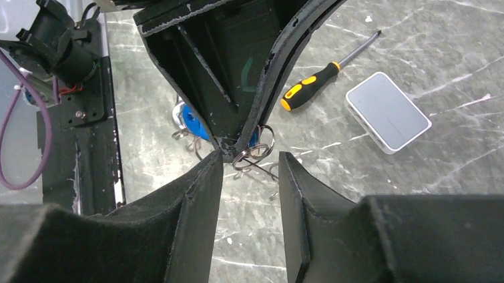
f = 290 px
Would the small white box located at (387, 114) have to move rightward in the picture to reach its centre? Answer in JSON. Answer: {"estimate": "no"}
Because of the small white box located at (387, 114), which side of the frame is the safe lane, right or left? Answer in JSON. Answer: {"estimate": "left"}
